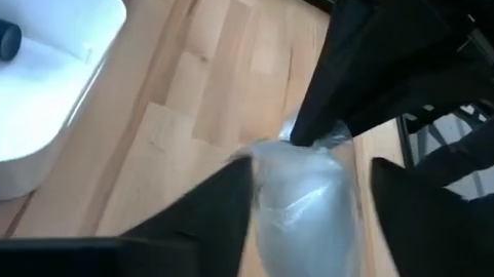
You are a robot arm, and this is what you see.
<question>how much left or right till im lined up with the white tray seen at [22, 100]
(Unit: m) Roughly is fine.</question>
<answer>0.20 m to the left</answer>
<question>How far into the scene is the white tray seen at [22, 100], counting from the camera? (Unit: m) Roughly is fine.</question>
<answer>0.24 m</answer>
